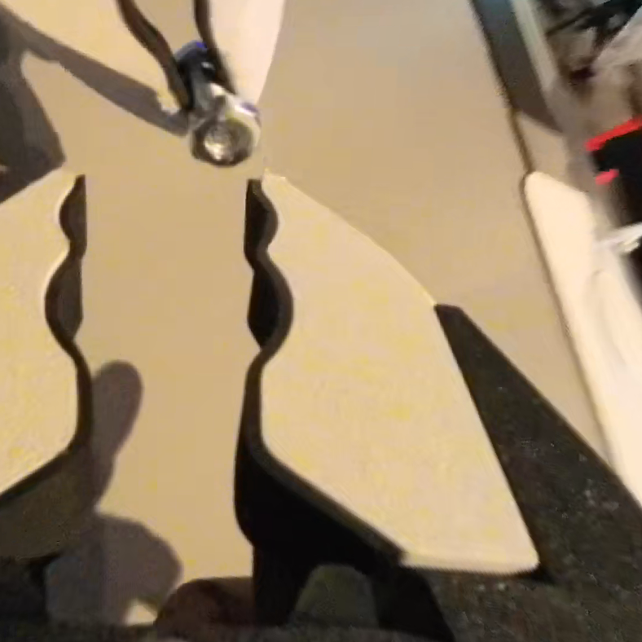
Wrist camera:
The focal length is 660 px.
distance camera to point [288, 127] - 282 millimeters
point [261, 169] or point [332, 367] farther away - Point [261, 169]
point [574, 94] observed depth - 4227 millimeters
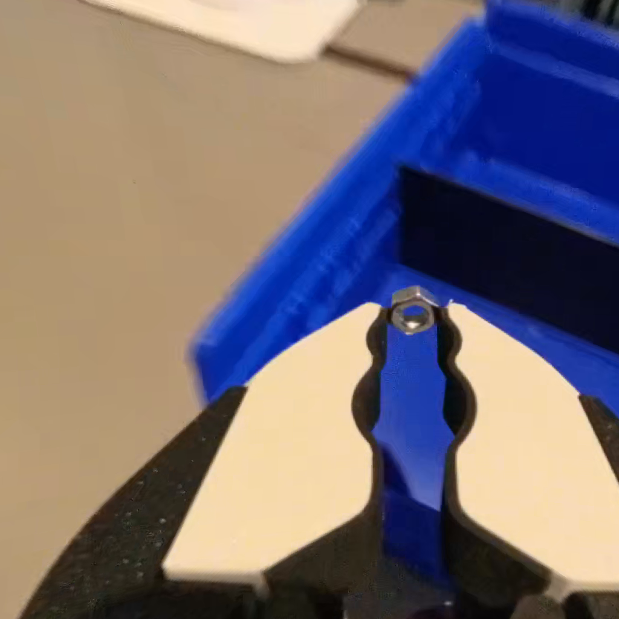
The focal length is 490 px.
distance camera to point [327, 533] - 66 millimeters
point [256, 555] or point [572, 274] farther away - Point [572, 274]
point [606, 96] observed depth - 278 millimeters
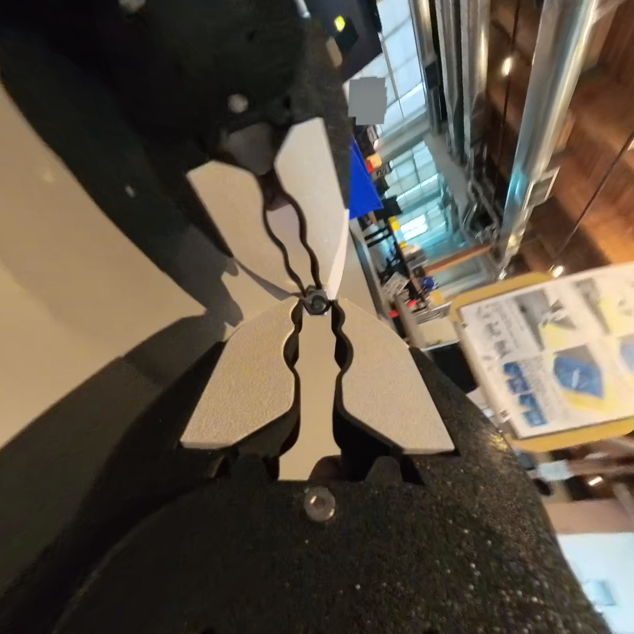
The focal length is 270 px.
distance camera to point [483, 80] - 4622 millimeters
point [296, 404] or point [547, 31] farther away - Point [547, 31]
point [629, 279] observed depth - 578 millimeters
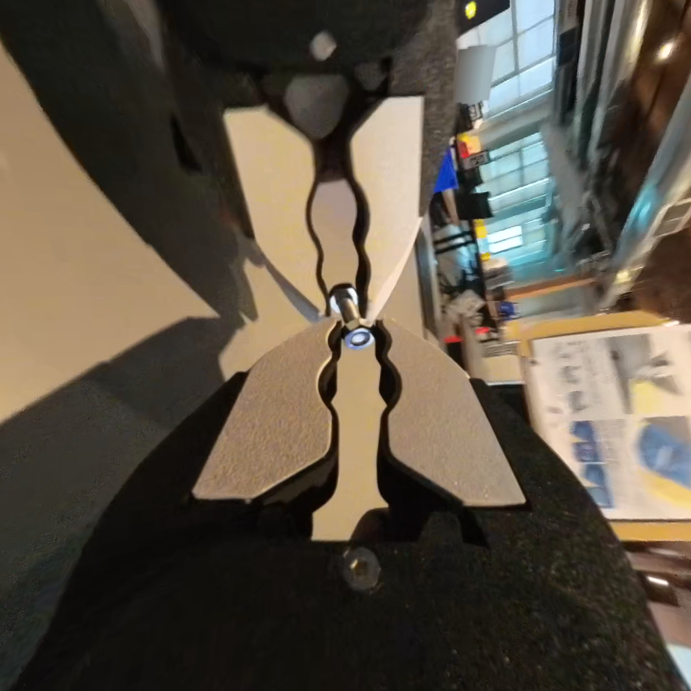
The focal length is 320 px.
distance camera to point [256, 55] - 95 millimeters
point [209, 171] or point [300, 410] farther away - Point [209, 171]
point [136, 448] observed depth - 127 millimeters
